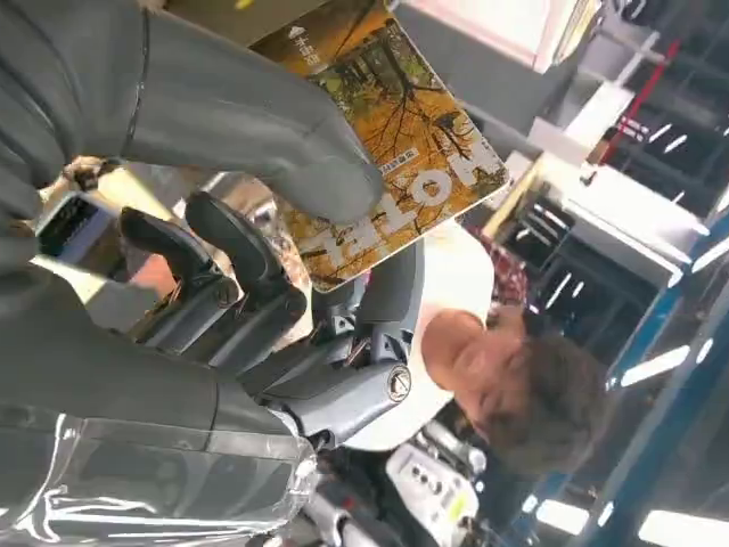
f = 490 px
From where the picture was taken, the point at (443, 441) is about 1.92 m away.
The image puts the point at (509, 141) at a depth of 2.80 m.
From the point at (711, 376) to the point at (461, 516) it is 2.63 m.
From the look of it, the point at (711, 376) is 3.36 m from the camera.
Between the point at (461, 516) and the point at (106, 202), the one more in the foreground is the point at (106, 202).
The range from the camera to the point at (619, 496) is 3.07 m.
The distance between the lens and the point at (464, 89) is 3.19 m.
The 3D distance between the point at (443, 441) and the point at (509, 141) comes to 1.74 m.
